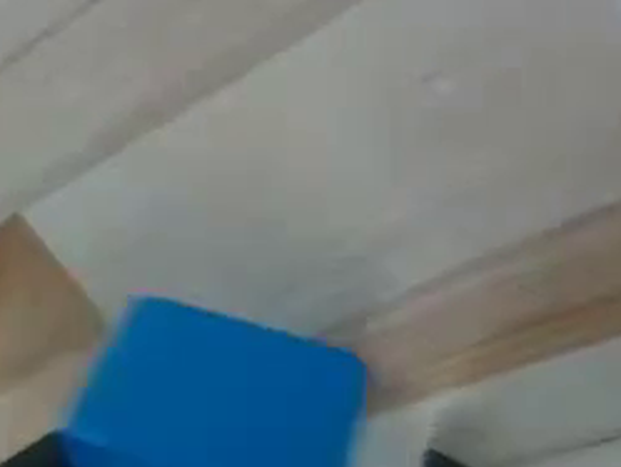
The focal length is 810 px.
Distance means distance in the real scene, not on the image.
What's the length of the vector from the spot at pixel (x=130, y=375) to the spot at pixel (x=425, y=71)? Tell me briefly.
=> 0.046 m or so.
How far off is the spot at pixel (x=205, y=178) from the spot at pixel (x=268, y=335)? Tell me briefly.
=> Roughly 0.022 m in a straight line.
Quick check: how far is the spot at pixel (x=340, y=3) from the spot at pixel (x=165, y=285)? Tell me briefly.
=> Roughly 0.040 m.
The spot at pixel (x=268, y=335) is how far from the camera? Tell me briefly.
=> 0.101 m, roughly.
